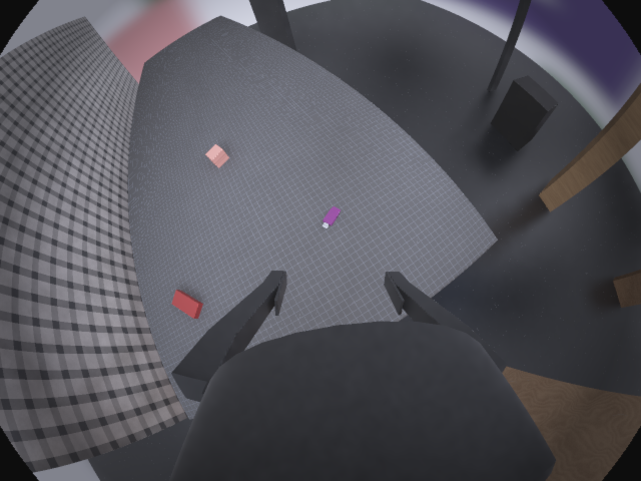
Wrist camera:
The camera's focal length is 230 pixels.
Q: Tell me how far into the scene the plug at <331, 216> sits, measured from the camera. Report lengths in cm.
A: About 33.0 cm.
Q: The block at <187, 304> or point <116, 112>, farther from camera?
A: Point <116, 112>.
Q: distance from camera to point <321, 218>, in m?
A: About 0.337 m.
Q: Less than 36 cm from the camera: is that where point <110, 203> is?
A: No.
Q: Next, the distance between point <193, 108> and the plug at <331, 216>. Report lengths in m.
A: About 0.514 m.
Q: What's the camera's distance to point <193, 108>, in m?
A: About 0.492 m.
